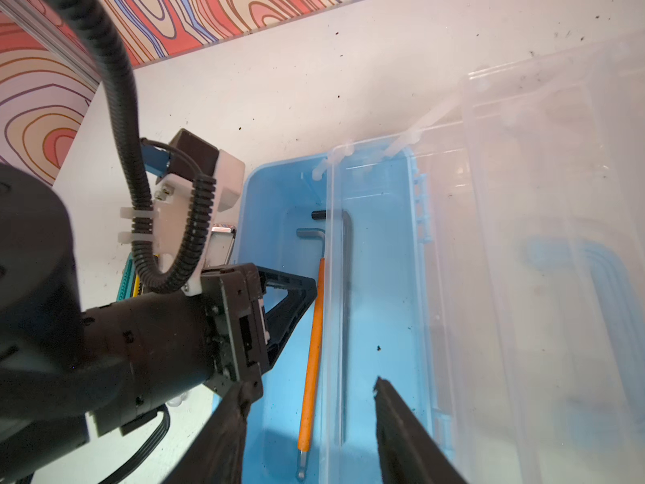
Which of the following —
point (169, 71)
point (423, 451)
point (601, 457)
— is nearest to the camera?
point (423, 451)

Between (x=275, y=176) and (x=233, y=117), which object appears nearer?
(x=275, y=176)

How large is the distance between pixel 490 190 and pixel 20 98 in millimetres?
855

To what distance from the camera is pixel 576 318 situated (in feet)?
0.695

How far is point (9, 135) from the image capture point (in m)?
0.506

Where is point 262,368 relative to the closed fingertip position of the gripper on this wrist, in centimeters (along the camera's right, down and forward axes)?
(-2.7, 1.6, 5.4)

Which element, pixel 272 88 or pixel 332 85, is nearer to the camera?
pixel 332 85

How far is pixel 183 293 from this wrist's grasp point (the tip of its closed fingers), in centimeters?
9.4

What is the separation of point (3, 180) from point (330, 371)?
238mm

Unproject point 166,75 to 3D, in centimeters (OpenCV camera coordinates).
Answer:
(-31.2, -31.1, 51.9)

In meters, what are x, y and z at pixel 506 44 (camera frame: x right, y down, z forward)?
(0.197, -0.198, 0.304)

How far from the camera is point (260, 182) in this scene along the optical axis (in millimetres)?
267

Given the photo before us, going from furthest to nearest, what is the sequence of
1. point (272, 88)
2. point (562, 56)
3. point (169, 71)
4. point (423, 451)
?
point (169, 71) → point (272, 88) → point (562, 56) → point (423, 451)

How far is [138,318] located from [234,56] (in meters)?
0.480

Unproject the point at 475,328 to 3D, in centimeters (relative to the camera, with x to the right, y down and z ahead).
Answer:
(12.3, 6.6, 22.8)

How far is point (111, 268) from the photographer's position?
0.390 meters

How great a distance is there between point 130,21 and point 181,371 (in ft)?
2.238

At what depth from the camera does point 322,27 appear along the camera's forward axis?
41.1 cm

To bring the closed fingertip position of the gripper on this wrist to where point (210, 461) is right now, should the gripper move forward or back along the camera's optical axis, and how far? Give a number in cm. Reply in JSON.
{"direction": "back", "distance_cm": 3.4}

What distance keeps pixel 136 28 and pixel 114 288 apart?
50.2 cm

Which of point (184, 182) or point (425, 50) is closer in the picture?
point (184, 182)

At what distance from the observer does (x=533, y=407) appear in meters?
0.203

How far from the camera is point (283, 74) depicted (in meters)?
0.405

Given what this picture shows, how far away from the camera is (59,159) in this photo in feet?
1.913

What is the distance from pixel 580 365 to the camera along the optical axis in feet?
0.666

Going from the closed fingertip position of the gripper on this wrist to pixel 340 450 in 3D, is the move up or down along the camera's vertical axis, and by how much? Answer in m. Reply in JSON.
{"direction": "down", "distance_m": 0.113}

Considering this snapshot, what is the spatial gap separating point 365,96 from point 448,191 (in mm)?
158
